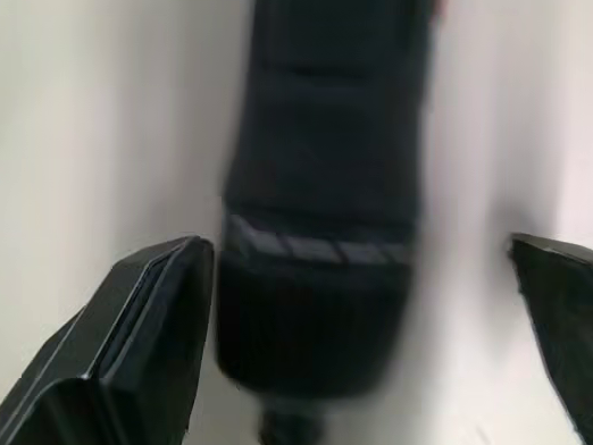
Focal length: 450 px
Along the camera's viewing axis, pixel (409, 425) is 107 mm out.
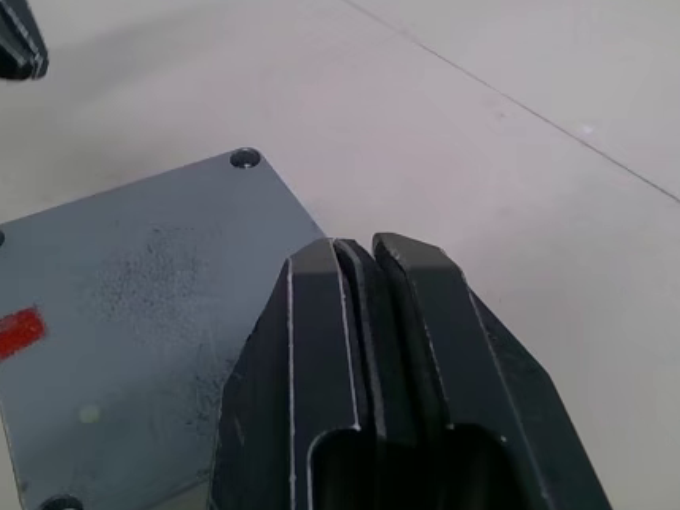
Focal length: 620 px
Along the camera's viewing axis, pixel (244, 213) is 129 mm out.
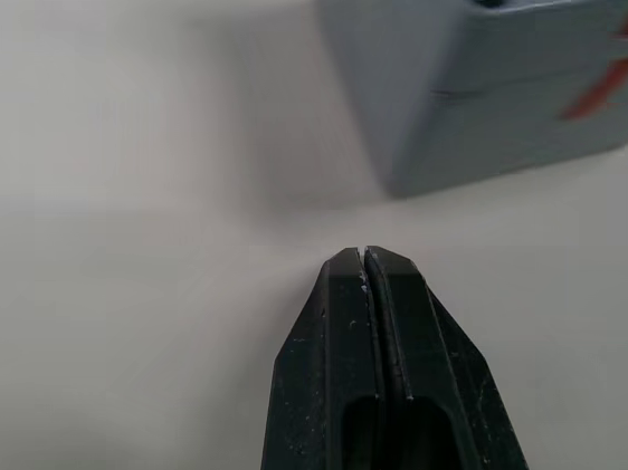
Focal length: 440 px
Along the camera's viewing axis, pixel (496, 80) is 76 mm out.
